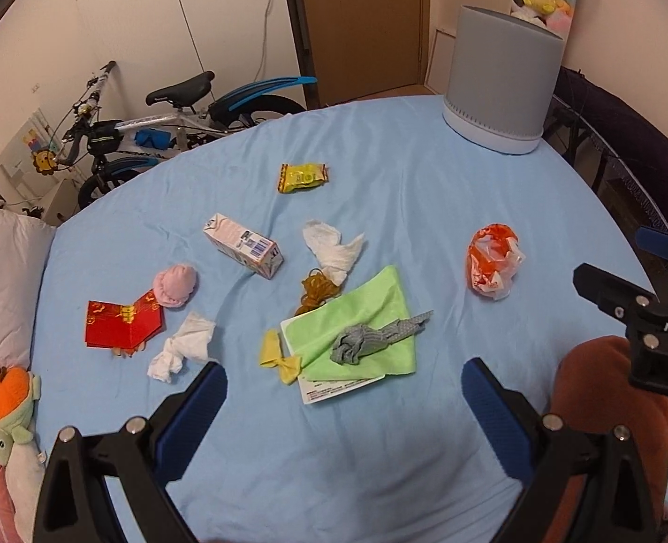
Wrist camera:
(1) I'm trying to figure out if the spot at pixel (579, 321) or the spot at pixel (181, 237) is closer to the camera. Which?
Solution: The spot at pixel (579, 321) is in front.
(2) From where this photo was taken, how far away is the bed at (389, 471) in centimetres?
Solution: Close to 25.8 cm.
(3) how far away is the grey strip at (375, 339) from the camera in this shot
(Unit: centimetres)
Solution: About 31.2 cm.
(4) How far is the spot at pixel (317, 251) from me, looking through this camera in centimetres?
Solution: Depth: 39.1 cm.
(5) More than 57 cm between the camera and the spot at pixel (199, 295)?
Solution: No
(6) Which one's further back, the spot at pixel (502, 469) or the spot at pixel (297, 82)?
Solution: The spot at pixel (297, 82), by depth.
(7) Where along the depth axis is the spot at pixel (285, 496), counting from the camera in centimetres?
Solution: Close to 25.1 cm.
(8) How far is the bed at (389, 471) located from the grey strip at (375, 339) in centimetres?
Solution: Looks like 15.4 cm.
